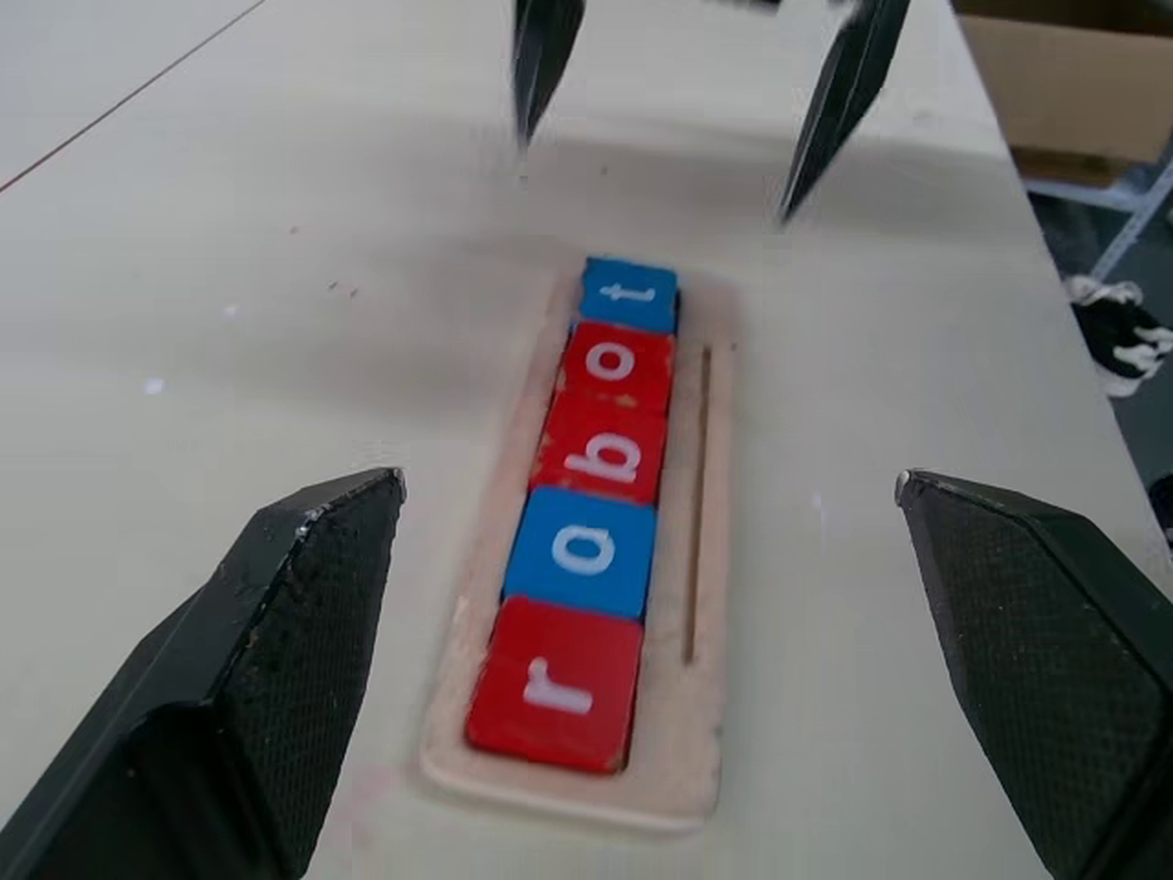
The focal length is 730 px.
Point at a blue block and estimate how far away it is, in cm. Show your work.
Pixel: (583, 545)
Endpoints: (516, 540), (649, 563)
Span in pixels = √((649 - 516)² + (563 - 540)²) = 135 px
Physical span ≈ 3.1 cm
Distance from the camera = focal length × physical span / span in pixels = 730 × 3.1 / 135 = 16.8 cm
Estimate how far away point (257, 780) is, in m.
0.063
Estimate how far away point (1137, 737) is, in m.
0.062
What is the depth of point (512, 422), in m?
0.196
